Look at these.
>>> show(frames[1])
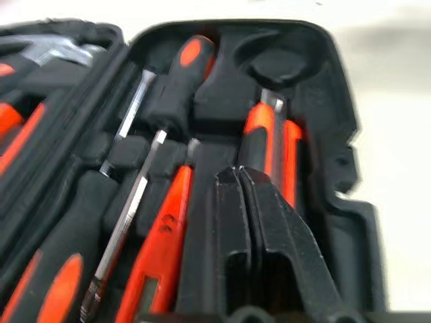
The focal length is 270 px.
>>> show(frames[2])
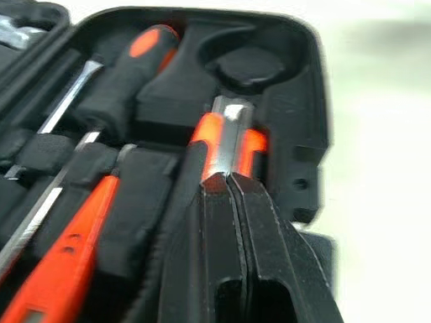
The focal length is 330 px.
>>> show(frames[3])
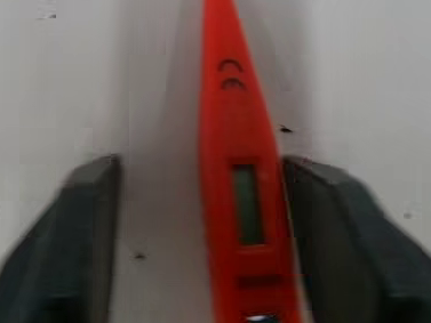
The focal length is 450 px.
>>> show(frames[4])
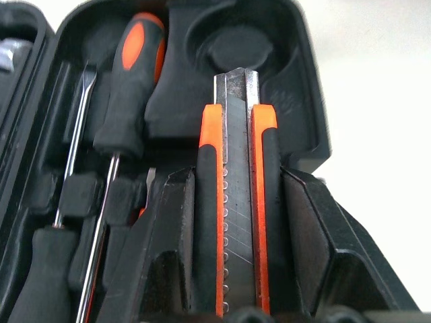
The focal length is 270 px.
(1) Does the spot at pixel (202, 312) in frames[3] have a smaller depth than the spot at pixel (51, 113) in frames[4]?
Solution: Yep.
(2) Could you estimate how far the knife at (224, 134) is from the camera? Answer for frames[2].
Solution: 13.1 centimetres.
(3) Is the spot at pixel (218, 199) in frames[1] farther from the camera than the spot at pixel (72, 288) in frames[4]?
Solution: Nope.
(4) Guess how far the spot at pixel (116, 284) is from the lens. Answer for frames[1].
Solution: 10.3 centimetres.
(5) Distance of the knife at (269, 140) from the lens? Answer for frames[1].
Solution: 12.1 centimetres.
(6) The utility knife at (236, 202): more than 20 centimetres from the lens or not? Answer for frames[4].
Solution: Nope.
